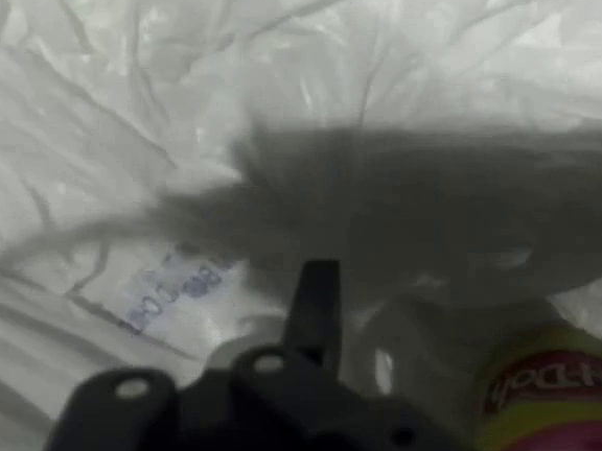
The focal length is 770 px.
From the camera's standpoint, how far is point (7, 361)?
195 mm

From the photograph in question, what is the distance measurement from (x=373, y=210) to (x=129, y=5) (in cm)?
7.1

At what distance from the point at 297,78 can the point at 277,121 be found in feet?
0.036

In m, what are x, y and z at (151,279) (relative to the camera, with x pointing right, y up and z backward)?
(-0.035, -0.013, -0.191)

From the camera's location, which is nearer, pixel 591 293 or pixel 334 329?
pixel 334 329

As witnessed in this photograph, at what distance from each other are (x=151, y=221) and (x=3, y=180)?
0.112 ft

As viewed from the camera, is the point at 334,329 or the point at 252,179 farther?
the point at 252,179

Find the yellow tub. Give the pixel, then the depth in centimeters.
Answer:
(562, 392), 16.0 centimeters

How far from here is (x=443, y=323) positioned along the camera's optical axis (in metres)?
0.186

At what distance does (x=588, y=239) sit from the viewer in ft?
0.578

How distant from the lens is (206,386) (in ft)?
0.399

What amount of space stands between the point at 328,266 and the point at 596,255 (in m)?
0.070

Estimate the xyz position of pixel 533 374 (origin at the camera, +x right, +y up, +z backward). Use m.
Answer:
(0.052, -0.033, -0.168)

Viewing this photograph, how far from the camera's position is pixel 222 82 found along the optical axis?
174mm

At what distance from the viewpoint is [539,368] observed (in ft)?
0.556

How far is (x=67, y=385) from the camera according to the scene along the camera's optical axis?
7.69 inches

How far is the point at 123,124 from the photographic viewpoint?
0.590ft

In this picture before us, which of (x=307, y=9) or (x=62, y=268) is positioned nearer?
(x=307, y=9)
